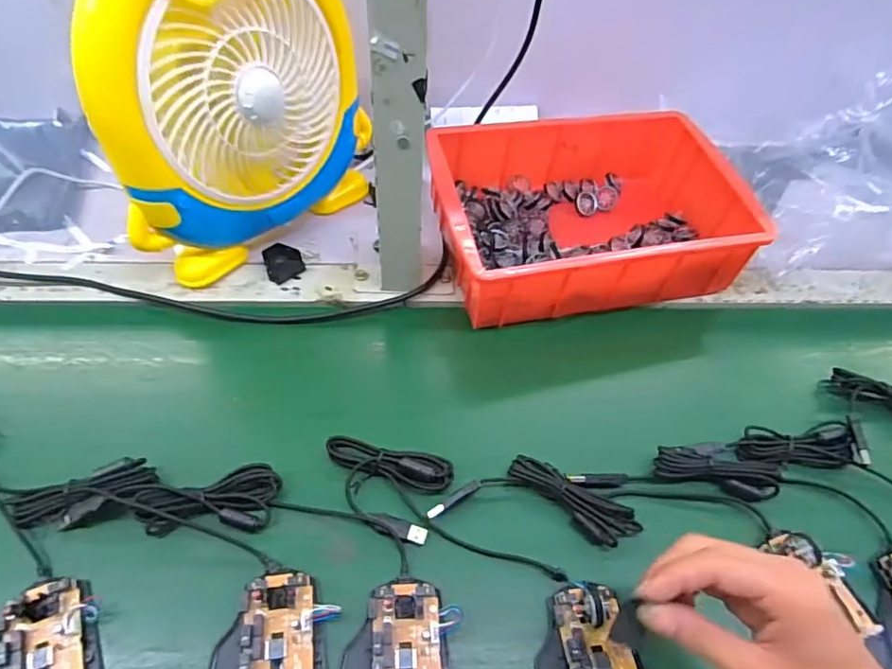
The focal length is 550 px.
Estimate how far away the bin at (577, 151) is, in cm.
56.1
